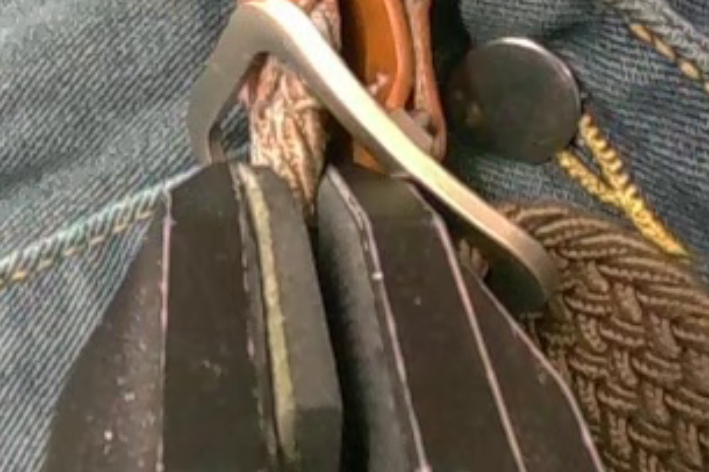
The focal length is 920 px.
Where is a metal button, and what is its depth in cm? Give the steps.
Position in the image: (512, 96)
Edge pixels: (464, 61), (574, 140)
Apparent size = sqrt((574 - 464)^2 + (140 - 61)^2) = 135 px
True size: about 1.5 cm
Depth = focal length * true size / apparent size = 920 * 1.5 / 135 = 10.2 cm
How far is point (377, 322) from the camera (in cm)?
6.7
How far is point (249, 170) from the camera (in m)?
0.084
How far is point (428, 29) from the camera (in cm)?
9.6
